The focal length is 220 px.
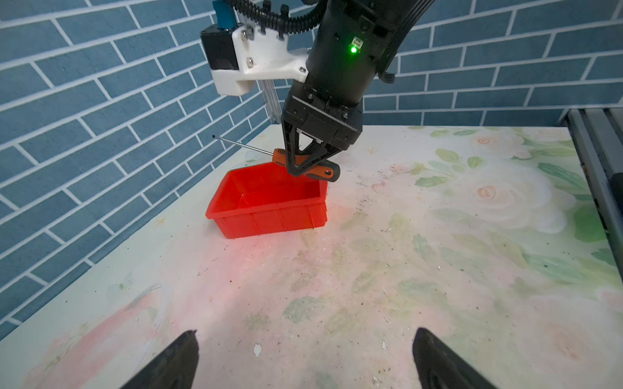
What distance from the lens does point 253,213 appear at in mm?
335

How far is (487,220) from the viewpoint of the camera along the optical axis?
0.29 metres

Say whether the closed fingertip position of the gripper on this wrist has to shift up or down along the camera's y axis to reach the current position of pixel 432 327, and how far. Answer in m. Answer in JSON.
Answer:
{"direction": "down", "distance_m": 0.065}

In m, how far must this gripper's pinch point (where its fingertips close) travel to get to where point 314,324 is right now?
0.17

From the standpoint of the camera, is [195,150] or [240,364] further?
[195,150]

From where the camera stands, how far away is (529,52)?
0.41m

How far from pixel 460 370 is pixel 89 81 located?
61.0 cm

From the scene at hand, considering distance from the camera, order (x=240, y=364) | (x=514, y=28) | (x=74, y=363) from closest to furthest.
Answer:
(x=240, y=364), (x=74, y=363), (x=514, y=28)

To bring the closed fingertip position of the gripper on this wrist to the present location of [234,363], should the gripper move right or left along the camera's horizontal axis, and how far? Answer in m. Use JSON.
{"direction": "left", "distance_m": 0.078}

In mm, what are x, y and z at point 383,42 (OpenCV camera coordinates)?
(54, -106, 151)

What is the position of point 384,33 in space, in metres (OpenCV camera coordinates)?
(0.054, -0.111, 0.150)

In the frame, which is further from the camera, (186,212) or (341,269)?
(186,212)

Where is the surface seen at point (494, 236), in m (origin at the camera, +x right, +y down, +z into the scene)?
(0.241, 0.036, 0.277)

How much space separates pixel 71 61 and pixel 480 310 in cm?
68.8

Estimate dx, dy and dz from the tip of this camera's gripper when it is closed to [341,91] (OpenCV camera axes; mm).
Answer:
(30, -137, 83)

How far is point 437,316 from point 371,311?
0.07 metres

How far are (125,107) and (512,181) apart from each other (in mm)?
713

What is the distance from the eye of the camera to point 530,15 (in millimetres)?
382

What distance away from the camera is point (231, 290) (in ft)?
1.01

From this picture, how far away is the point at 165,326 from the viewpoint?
0.29 m

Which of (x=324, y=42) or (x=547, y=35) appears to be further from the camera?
(x=547, y=35)

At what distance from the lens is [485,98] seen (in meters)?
0.48

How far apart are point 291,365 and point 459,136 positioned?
1.595 feet

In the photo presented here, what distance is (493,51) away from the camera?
430 mm

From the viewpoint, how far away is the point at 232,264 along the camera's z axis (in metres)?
0.34

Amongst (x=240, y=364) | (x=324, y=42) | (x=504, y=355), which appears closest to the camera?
(x=324, y=42)

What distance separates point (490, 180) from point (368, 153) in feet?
0.69
